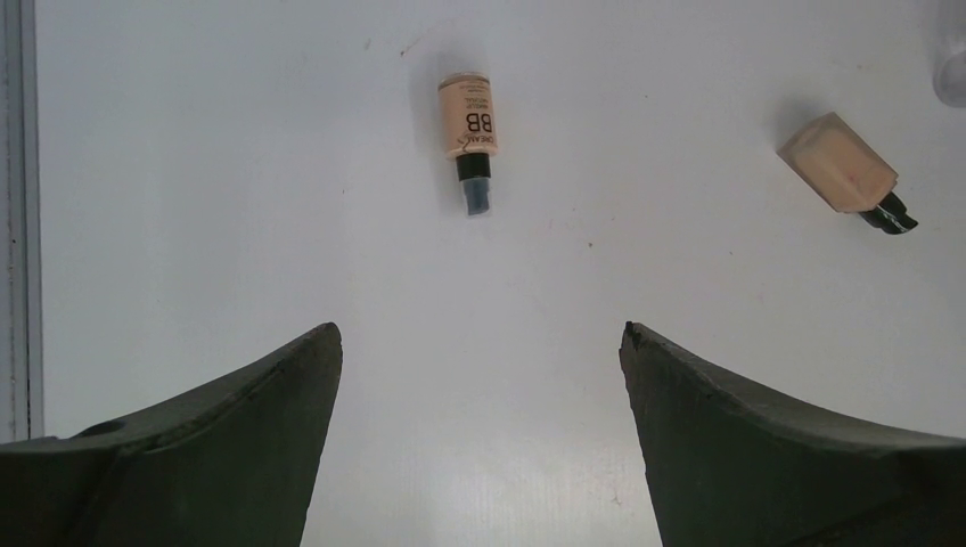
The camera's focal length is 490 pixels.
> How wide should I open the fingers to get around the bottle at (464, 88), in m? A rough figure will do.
0.03 m
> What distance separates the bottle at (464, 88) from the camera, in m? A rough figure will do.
0.33 m
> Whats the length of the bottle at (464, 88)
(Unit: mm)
94 mm
